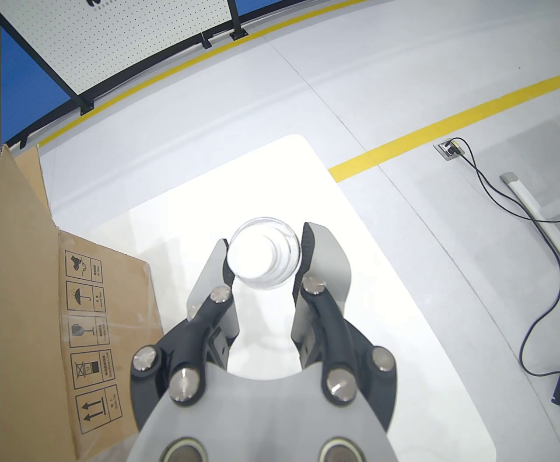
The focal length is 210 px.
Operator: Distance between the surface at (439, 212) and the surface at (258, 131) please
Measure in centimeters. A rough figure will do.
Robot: About 107 centimeters, straight-line.
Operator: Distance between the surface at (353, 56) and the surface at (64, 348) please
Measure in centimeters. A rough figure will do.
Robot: About 205 centimeters, straight-line.
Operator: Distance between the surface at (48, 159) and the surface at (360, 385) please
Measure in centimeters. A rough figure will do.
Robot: About 249 centimeters, straight-line.
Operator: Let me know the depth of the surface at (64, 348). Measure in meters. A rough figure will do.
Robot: 0.19 meters.
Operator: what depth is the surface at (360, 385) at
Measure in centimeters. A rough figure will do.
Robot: I'd estimate 7 centimeters.
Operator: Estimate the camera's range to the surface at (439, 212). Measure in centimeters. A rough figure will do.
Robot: Close to 92 centimeters.
